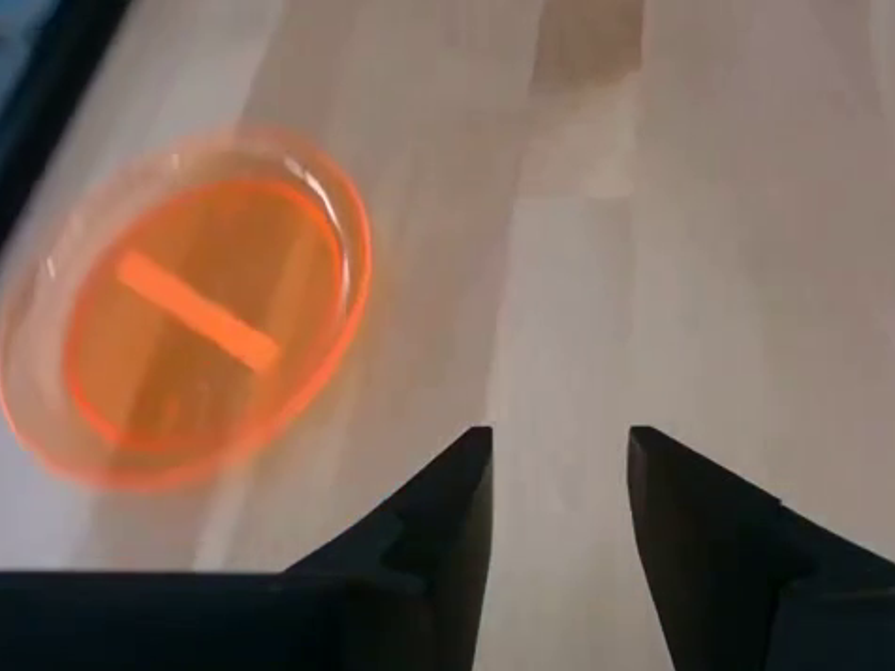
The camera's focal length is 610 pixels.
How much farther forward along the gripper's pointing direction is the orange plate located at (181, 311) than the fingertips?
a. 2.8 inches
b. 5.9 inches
b. 5.9 inches
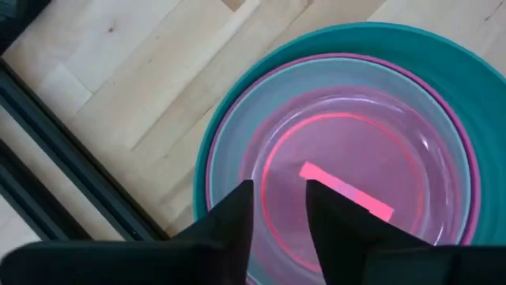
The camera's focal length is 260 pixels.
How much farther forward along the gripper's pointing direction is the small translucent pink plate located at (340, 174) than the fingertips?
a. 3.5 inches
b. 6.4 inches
a. 3.5 inches
